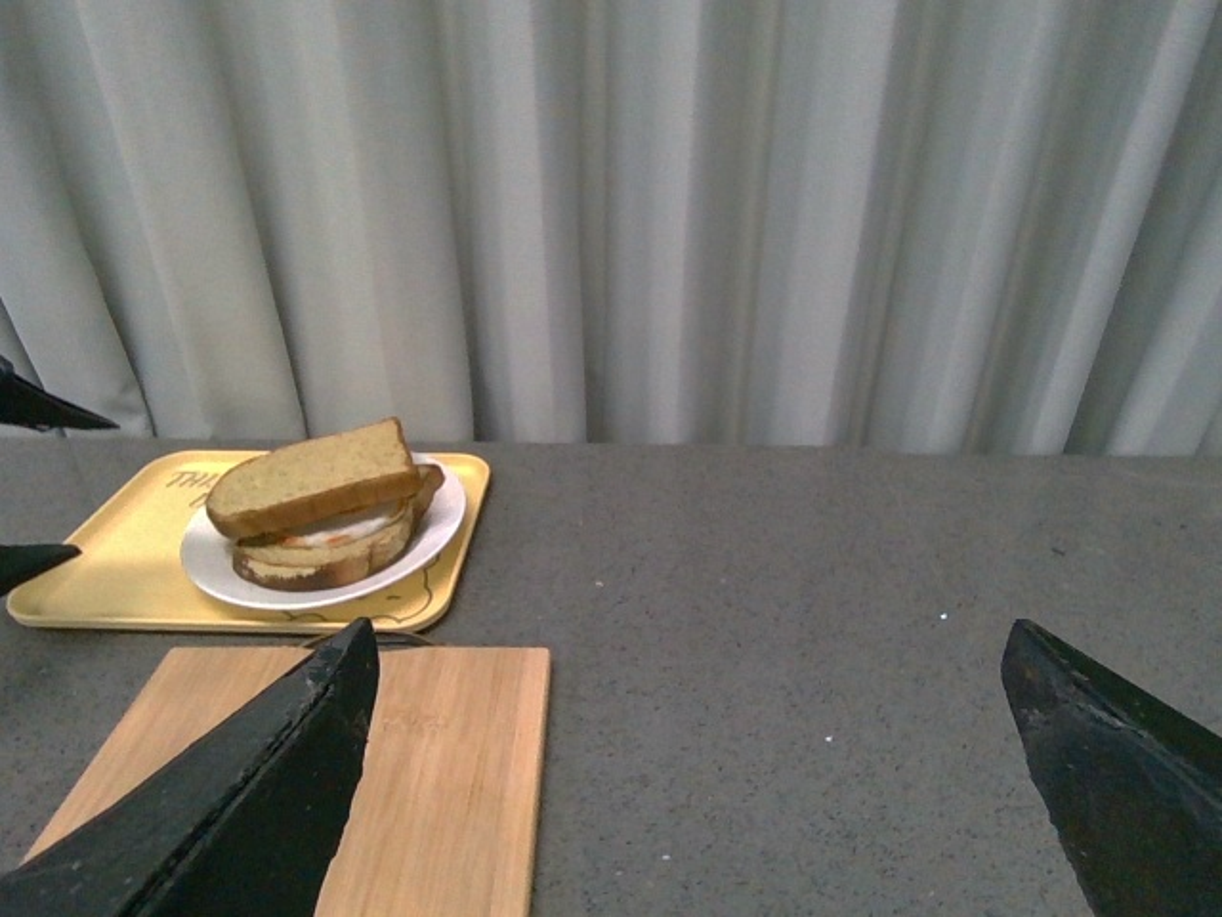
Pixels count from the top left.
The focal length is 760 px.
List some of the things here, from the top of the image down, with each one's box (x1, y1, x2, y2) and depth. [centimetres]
- gray curtain: [0, 0, 1222, 455]; 66.4 cm
- sandwich: [206, 418, 445, 592]; 52.0 cm
- yellow tray: [8, 451, 491, 634]; 56.6 cm
- white plate: [179, 455, 466, 611]; 53.2 cm
- wooden cutting board: [29, 648, 550, 917]; 36.6 cm

